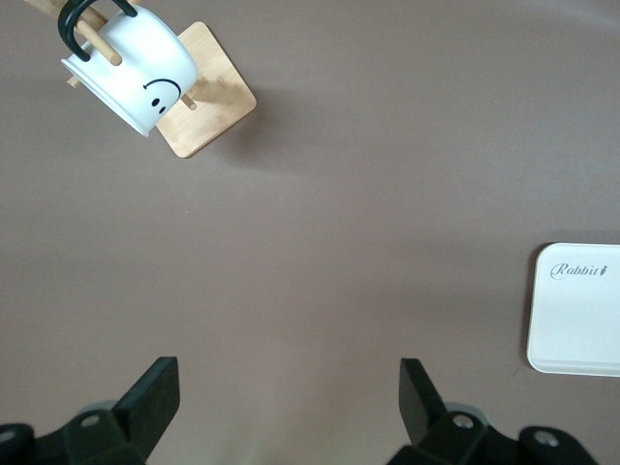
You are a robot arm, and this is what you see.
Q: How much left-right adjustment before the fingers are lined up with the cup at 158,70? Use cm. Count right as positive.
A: -13.4
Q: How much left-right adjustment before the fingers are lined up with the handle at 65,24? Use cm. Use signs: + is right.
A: -19.1
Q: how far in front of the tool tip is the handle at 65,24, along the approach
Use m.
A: 0.157
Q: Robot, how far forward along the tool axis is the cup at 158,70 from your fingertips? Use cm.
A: 20.2
